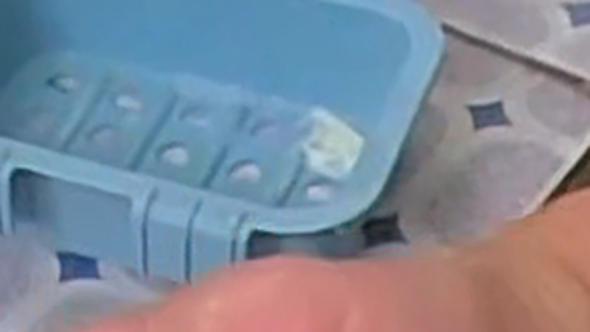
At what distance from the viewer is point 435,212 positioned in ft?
1.771

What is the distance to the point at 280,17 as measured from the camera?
0.558 m

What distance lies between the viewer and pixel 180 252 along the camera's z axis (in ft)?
1.517

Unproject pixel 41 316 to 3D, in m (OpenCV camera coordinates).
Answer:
(-0.084, 0.050, 0.502)

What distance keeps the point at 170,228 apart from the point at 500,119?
0.554ft

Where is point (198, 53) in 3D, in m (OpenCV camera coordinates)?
(-0.037, -0.043, 0.579)

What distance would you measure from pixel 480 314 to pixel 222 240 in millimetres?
183

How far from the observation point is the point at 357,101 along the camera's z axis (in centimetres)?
56.1

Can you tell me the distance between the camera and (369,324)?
0.273 m

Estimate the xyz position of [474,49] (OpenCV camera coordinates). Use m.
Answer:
(0.070, -0.046, 0.612)

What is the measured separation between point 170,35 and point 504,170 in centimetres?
13.4

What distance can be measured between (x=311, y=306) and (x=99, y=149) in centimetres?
30.8

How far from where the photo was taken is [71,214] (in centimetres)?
51.5

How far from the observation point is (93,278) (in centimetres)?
51.5

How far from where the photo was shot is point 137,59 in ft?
1.926

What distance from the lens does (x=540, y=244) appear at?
0.318m

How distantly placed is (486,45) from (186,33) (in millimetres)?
122
